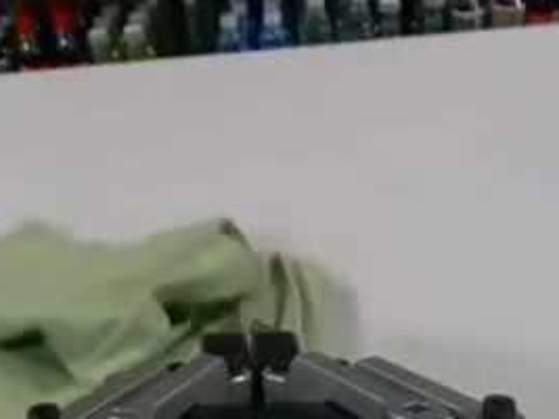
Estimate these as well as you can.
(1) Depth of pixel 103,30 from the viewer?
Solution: Roughly 131cm from the viewpoint.
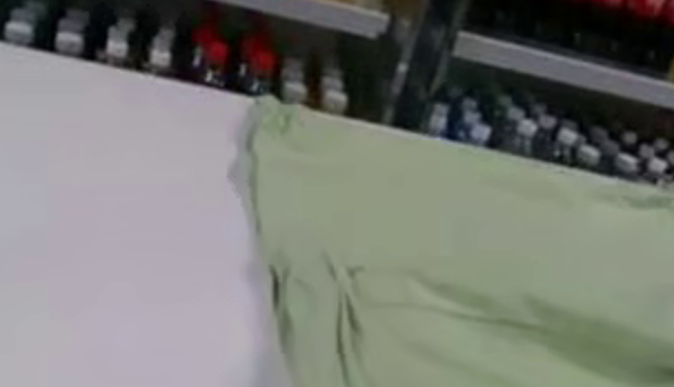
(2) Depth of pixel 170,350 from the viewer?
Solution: Roughly 26cm from the viewpoint.
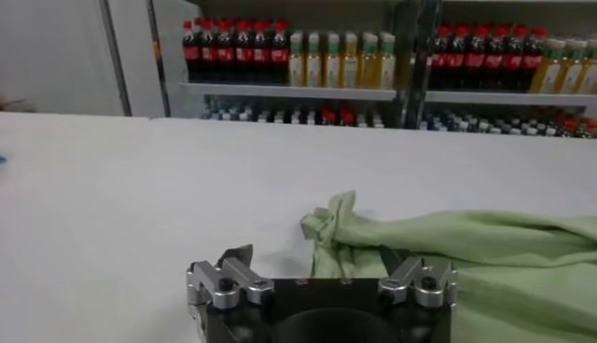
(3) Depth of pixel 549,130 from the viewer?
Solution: Roughly 128cm from the viewpoint.
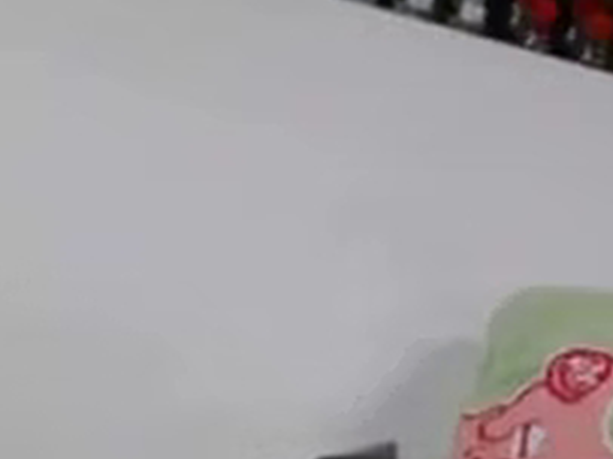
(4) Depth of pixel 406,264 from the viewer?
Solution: Roughly 34cm from the viewpoint.
